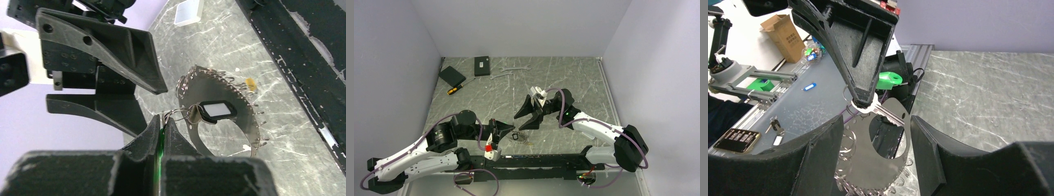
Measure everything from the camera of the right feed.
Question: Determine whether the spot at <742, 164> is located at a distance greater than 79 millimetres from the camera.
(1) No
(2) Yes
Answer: 1

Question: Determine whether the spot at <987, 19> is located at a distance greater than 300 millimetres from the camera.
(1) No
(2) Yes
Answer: 2

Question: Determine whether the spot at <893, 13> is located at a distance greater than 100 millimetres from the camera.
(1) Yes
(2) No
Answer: 1

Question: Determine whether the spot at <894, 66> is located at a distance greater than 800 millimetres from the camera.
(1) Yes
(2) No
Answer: 2

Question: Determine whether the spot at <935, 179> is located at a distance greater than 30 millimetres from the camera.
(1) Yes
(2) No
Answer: 1

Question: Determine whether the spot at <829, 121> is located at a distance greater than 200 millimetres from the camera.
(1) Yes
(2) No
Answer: 2

